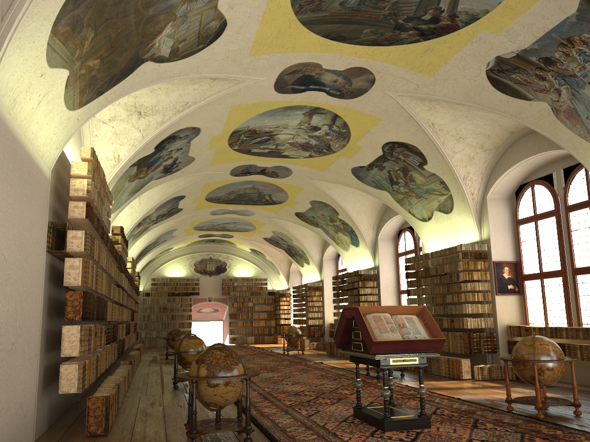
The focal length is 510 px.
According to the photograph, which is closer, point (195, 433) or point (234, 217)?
point (195, 433)

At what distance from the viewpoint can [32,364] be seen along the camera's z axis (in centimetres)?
726

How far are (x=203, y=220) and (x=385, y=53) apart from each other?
19.3 meters

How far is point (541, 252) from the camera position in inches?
561

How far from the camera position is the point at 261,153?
17822mm

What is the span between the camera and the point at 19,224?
6390 mm

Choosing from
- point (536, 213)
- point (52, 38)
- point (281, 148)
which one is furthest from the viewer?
point (281, 148)

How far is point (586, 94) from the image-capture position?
1011 cm

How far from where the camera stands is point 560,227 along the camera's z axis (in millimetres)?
13569

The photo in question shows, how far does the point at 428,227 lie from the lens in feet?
58.6

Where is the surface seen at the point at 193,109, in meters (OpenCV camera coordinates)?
(-2.45, -2.93, 12.31)

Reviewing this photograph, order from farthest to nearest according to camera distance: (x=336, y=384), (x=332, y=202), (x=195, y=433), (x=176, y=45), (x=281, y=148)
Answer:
(x=332, y=202) > (x=281, y=148) > (x=336, y=384) > (x=176, y=45) > (x=195, y=433)

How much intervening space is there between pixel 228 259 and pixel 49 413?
29827mm

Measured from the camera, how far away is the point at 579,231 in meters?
13.0

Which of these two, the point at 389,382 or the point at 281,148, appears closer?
the point at 389,382

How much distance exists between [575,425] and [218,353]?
5.86 meters

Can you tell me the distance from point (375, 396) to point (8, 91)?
9.34 meters

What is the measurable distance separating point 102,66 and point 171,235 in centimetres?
2310

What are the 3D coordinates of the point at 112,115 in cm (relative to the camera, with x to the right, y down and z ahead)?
(-421, -266, 1179)

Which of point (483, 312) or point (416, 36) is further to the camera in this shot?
point (483, 312)

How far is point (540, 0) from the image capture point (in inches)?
345

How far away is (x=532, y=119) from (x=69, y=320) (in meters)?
10.3

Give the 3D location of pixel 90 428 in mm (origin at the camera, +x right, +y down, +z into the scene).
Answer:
(-3229, 3122, 8077)
